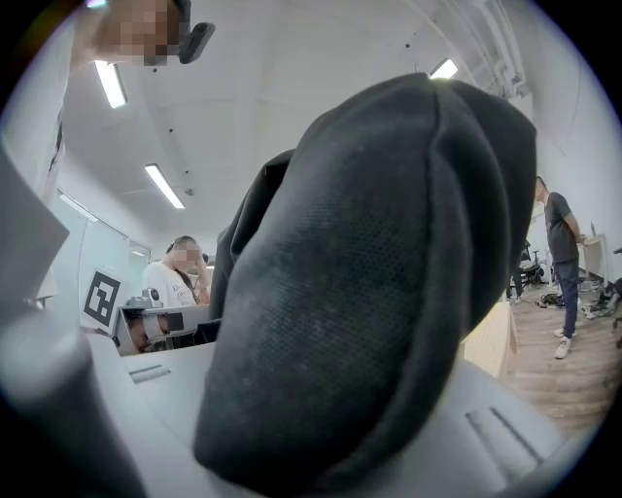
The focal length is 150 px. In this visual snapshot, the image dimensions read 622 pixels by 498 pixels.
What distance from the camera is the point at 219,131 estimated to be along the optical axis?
177.7cm

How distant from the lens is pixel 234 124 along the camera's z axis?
5.705 ft

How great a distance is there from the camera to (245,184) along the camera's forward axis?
311.2 centimetres

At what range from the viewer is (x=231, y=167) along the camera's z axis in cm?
257.0

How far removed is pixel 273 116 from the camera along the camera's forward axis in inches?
69.60

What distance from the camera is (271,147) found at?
7.688 feet

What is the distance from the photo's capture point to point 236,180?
2927 millimetres

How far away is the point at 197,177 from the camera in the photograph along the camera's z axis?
251.5 centimetres

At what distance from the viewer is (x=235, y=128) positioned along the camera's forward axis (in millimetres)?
1828
